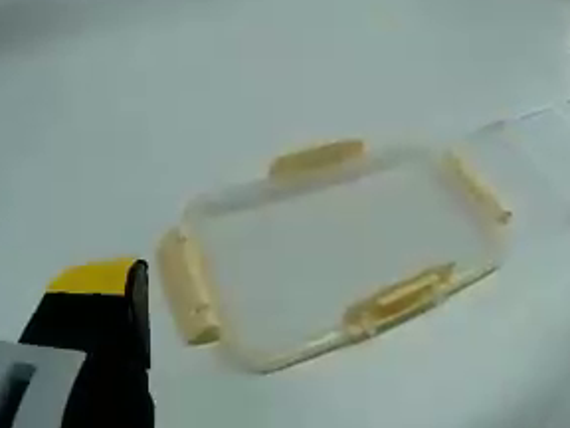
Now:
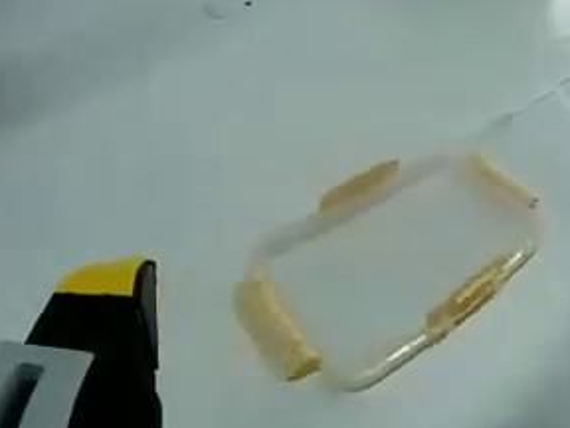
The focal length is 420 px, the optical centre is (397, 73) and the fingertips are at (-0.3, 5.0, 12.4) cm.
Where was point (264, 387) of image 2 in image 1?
[170, 349]
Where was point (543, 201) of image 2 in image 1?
[516, 216]
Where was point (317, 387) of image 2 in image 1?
[219, 359]
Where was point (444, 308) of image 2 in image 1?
[366, 306]
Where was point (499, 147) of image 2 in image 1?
[480, 151]
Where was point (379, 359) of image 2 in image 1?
[293, 345]
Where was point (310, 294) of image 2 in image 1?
[236, 262]
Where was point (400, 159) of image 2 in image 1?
[366, 141]
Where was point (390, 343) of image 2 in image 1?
[309, 331]
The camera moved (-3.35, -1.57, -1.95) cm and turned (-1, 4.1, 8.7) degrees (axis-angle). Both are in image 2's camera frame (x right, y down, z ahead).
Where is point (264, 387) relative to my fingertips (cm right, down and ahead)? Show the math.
In image 1: (170, 349)
Lens distortion: too large to triangulate
Depth by eye ~ 16.0 cm
Right of the camera ~ -6.7 cm
Down from the camera ~ 15.8 cm
Offset = (right, down, depth) - fingertips = (-6.7, 15.8, 16.0) - (-0.3, 5.0, 12.4) = (-6.4, 10.8, 3.6) cm
Between the fingers? no
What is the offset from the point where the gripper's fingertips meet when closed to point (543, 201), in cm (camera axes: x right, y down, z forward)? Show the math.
In image 1: (516, 216)
Lens distortion: significant, but it mostly cancels in the depth
Without the rotation = (516, 216) rotated by (1, -4.1, -8.7) degrees = (503, 188)
Shift in x = 503 - 543 = -40 px
Pixels from centre = 503 - 397 = 106 px
Depth = (focal length * move right - pixels from centre * move ahead) / shift = (420 * (-3.35) - 106 * (-1.95)) / (-40) = (-1407 - (-206.7)) / (-40) = -1200.3 / (-40) = 30.0 cm
Right of the camera ~ 11.3 cm
Down from the camera ~ 9.8 cm
Offset = (right, down, depth) - fingertips = (11.3, 9.8, 30.0) - (-0.3, 5.0, 12.4) = (11.6, 4.8, 17.6) cm
Between the fingers? no
